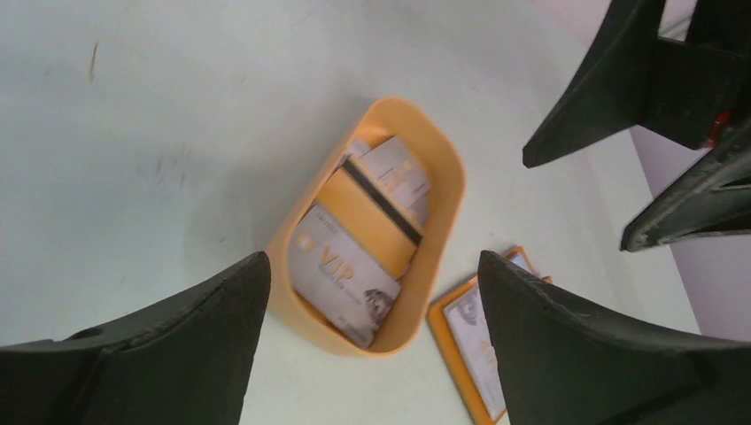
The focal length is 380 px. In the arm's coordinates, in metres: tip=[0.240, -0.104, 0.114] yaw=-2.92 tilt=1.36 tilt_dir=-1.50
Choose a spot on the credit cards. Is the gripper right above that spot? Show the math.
Credit cards: pixel (342, 269)
Going straight down, the gripper lands at: (273, 304)
Error right in the picture: about 0.039 m
Error up in the picture: about 0.025 m
Picture right, in the arm's axes = (cos(yaw), sin(yaw)) = (cos(-2.92), sin(-2.92)) = (-0.976, -0.220)
Picture up, in the arm's axes = (-sin(yaw), cos(yaw)) = (0.220, -0.976)
Move = error right * picture right + error up * picture up = 0.039 * (-0.976, -0.220) + 0.025 * (0.220, -0.976) = (-0.033, -0.033) m
New position = tip + move = (0.240, -0.104) + (-0.033, -0.033) = (0.207, -0.137) m
Length of the move = sqrt((-0.033)^2 + (-0.033)^2) = 0.047 m
Lined up (within 0.02 m)? 0.047 >= 0.02, so no
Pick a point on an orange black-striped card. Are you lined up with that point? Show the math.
Orange black-striped card: pixel (372, 212)
Going straight down, the gripper lands at: (273, 304)
Error right in the picture: about 0.062 m
Error up in the picture: about 0.071 m
Picture right, in the arm's axes = (cos(yaw), sin(yaw)) = (cos(-2.92), sin(-2.92)) = (-0.976, -0.220)
Picture up, in the arm's axes = (-sin(yaw), cos(yaw)) = (0.220, -0.976)
Move = error right * picture right + error up * picture up = 0.062 * (-0.976, -0.220) + 0.071 * (0.220, -0.976) = (-0.045, -0.083) m
New position = tip + move = (0.240, -0.104) + (-0.045, -0.083) = (0.195, -0.187) m
Length of the move = sqrt((-0.045)^2 + (-0.083)^2) = 0.094 m
Lined up (within 0.02 m)? 0.094 >= 0.02, so no
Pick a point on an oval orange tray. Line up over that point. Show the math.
Oval orange tray: pixel (450, 178)
Going straight down, the gripper lands at: (273, 304)
Error right in the picture: about 0.128 m
Error up in the picture: about 0.114 m
Picture right, in the arm's axes = (cos(yaw), sin(yaw)) = (cos(-2.92), sin(-2.92)) = (-0.976, -0.220)
Picture up, in the arm's axes = (-sin(yaw), cos(yaw)) = (0.220, -0.976)
Move = error right * picture right + error up * picture up = 0.128 * (-0.976, -0.220) + 0.114 * (0.220, -0.976) = (-0.100, -0.139) m
New position = tip + move = (0.240, -0.104) + (-0.100, -0.139) = (0.140, -0.243) m
Length of the move = sqrt((-0.100)^2 + (-0.139)^2) = 0.171 m
Lined up before moving (within 0.02 m)? 0.171 >= 0.02, so no
